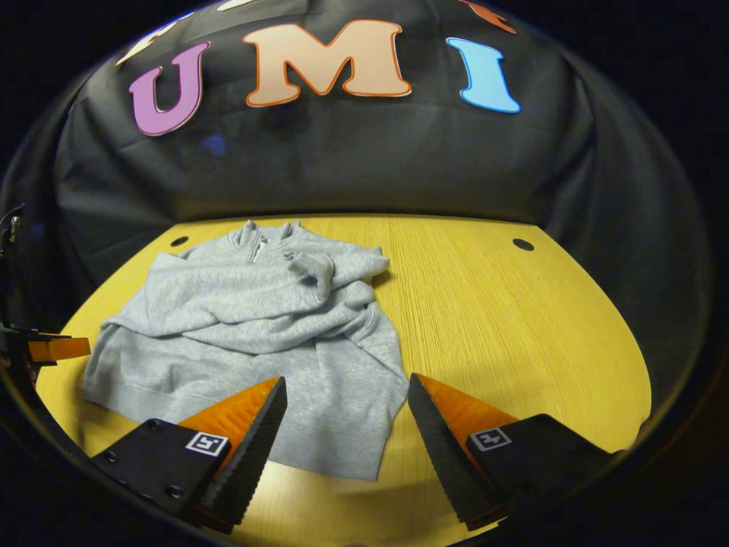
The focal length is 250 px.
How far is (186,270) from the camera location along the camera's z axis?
0.315 m

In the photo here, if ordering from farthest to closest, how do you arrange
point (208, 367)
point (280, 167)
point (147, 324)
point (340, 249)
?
point (280, 167), point (340, 249), point (147, 324), point (208, 367)

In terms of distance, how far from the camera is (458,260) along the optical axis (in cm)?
43.9

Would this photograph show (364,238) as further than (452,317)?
Yes

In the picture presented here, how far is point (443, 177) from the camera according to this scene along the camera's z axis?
52.9 centimetres

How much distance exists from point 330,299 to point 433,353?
0.483 ft

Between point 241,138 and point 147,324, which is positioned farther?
point 241,138

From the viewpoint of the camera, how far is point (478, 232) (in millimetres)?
550

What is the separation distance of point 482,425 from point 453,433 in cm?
1.5

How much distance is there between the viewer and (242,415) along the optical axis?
0.087 metres

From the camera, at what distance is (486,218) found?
0.609m

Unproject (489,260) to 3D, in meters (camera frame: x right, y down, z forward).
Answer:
(0.249, -0.029, 0.439)

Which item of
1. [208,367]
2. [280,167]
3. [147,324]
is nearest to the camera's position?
[208,367]

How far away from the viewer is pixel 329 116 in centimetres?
43.0

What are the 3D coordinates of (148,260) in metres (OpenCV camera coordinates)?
(-0.564, -0.046, 0.449)

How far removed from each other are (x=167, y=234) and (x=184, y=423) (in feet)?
2.569

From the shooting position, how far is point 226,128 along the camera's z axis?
0.415 metres

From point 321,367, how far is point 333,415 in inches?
2.39

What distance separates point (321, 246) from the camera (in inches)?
17.17

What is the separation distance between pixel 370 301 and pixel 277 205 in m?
0.437

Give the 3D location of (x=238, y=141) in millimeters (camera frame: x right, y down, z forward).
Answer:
(-294, -365, 447)

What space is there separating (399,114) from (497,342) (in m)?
0.533
